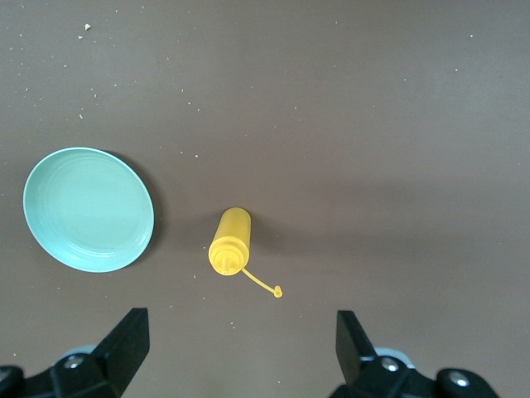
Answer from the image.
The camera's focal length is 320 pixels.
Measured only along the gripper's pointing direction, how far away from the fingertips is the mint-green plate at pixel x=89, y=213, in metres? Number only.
0.347

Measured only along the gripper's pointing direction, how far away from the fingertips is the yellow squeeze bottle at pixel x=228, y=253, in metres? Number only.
0.202

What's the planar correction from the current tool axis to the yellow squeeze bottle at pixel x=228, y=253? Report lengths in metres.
0.031 to the left, 0.024 down

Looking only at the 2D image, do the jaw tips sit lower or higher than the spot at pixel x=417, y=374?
higher

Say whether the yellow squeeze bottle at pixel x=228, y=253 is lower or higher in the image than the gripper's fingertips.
higher

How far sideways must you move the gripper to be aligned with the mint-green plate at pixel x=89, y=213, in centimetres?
26.9 to the left

